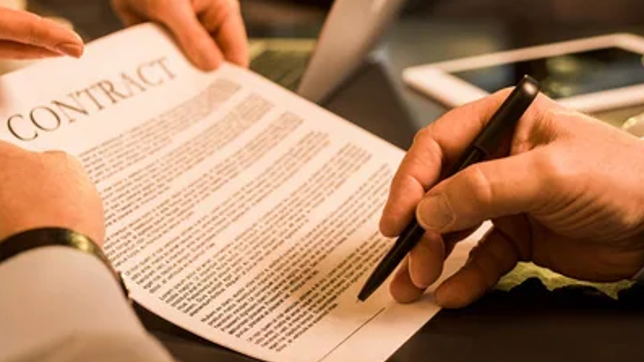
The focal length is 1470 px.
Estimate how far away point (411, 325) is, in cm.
67.8
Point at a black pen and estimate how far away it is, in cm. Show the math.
Position in the image: (466, 159)
Endpoints: (359, 299), (534, 78)
Span in pixels = √((534 − 359)² + (299 − 78)²) = 282 px
Real span ≈ 13.2 cm
Depth = focal length × real span / span in pixels = 1470 × 13.2 / 282 = 68.8 cm
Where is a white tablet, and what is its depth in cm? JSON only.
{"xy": [560, 73], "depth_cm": 104.9}
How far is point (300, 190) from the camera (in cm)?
78.0
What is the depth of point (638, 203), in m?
0.677
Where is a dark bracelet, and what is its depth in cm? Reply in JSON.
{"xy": [5, 255], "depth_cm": 60.4}
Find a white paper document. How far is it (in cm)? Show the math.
Position in the image: (221, 200)
Endpoints: (31, 68), (416, 331)
Span in pixels = √((416 − 31)² + (331 − 68)²) = 466 px
Real span ≈ 23.9 cm
Depth = focal length × real span / span in pixels = 1470 × 23.9 / 466 = 75.4 cm
